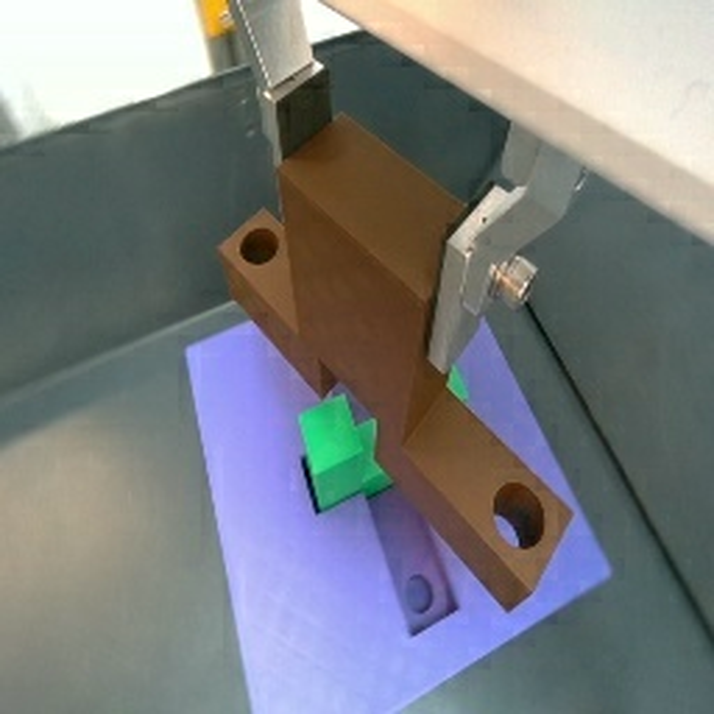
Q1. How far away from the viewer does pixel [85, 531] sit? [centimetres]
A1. 33.9 centimetres

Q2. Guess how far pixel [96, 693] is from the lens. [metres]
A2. 0.298 metres

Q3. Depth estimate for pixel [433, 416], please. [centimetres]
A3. 18.0 centimetres

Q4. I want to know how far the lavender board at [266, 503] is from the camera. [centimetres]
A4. 29.4 centimetres

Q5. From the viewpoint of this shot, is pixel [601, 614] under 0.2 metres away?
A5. No

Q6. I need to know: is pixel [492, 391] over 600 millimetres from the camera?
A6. No

